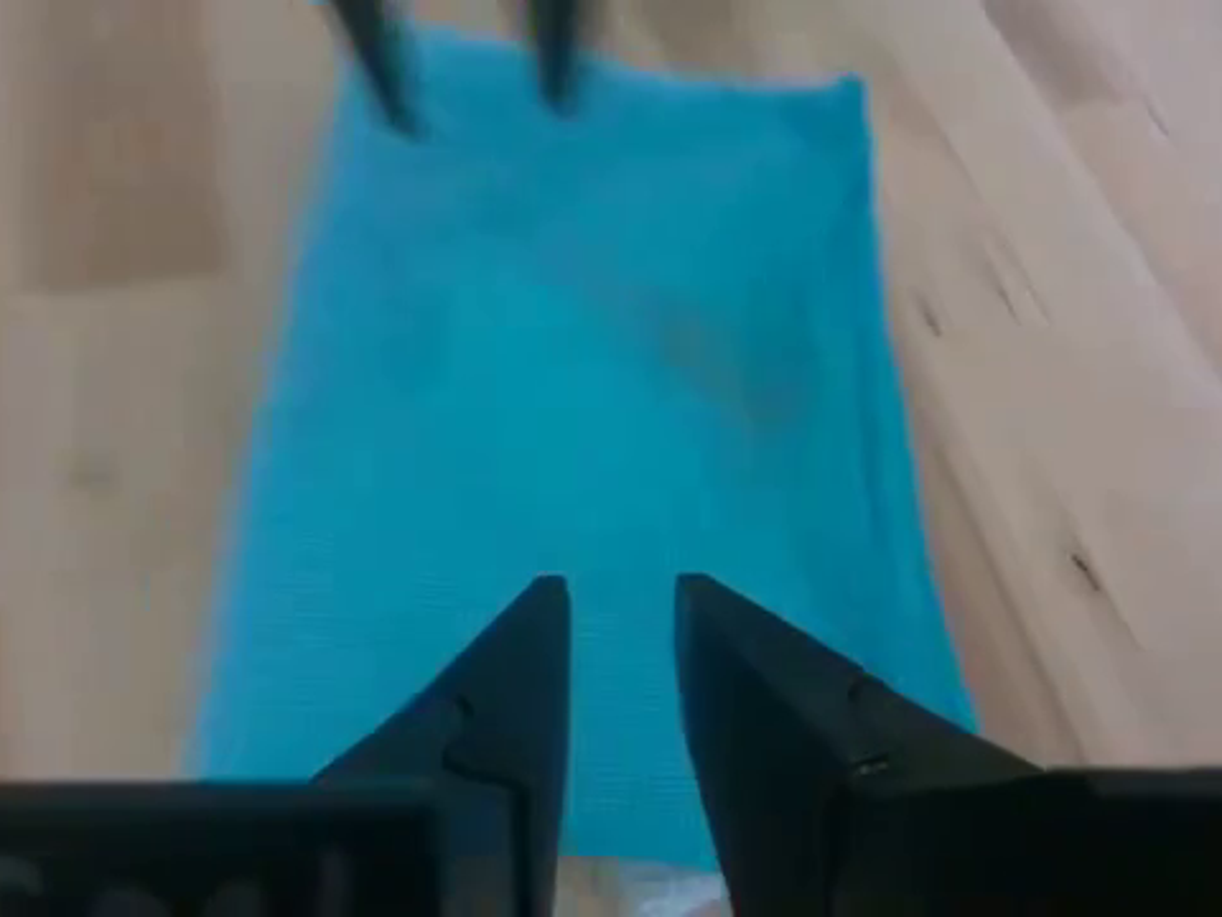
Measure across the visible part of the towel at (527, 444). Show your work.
Actual size ≈ 15.8 cm
Edges: (260, 414), (912, 489)
Apparent size = √((912 − 260)² + (489 − 414)²) = 656 px
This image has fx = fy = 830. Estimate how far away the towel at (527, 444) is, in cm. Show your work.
Distance from the camera = focal length × actual size / apparent size = 830 × 15.8 / 656 = 20.0 cm
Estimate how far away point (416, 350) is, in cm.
20.0
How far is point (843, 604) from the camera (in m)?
0.187
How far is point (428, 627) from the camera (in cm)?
17.2
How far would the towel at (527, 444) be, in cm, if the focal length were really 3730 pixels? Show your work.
Distance from the camera = focal length × actual size / apparent size = 3730 × 15.8 / 656 = 89.8 cm
